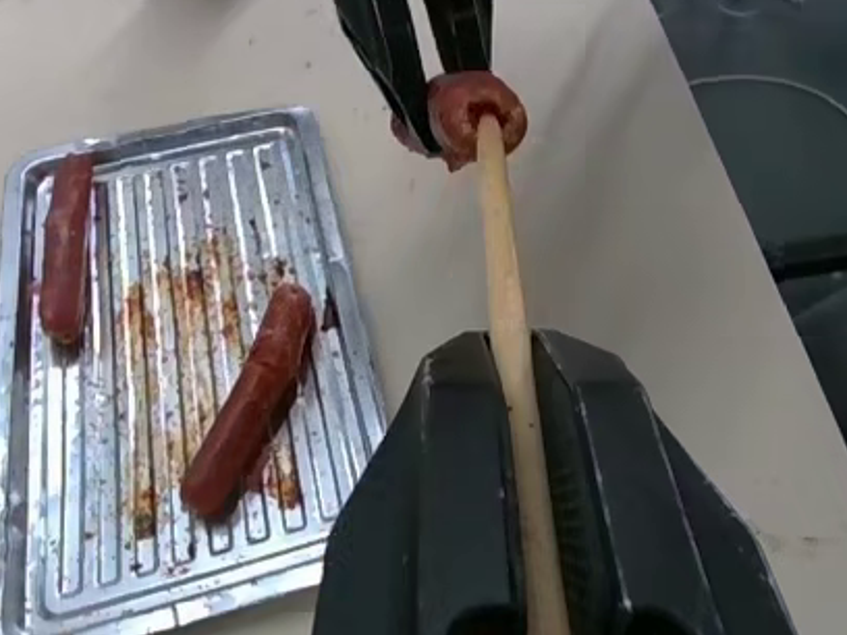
I need the length of the sausage located at (252, 416).
8.6 centimetres.
The metal tray is how far from the camera?
34.8 centimetres.
Depth to the sausage located at (252, 416), please.
27.2 centimetres.
